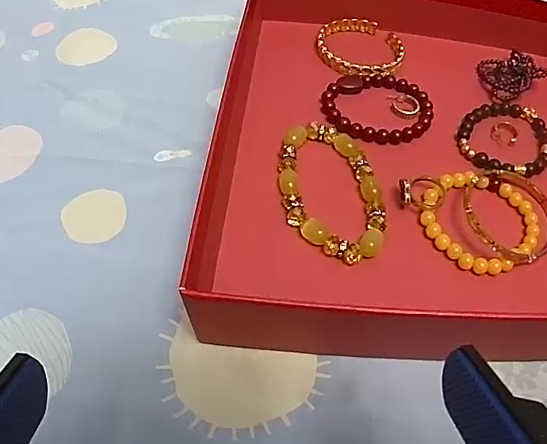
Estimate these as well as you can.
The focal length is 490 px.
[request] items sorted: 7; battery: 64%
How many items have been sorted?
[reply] 7 items
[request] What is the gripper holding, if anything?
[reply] nothing
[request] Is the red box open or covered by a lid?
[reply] The red box is open.
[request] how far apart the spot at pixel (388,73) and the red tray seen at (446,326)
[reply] Approx. 186 mm
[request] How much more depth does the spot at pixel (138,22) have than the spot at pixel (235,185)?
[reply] Approx. 88 mm
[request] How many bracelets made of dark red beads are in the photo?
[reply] one
